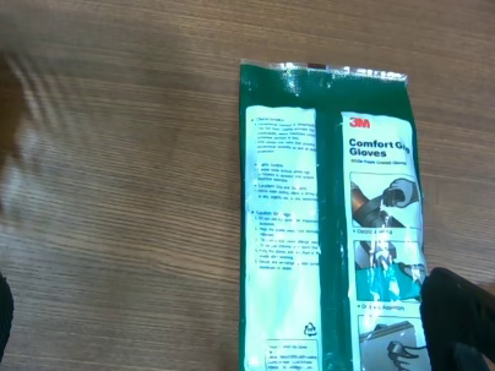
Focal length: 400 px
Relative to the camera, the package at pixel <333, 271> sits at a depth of 258 millimetres.
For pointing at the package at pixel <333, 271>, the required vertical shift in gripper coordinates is down.
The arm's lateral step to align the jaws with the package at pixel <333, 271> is 75 millimetres right.
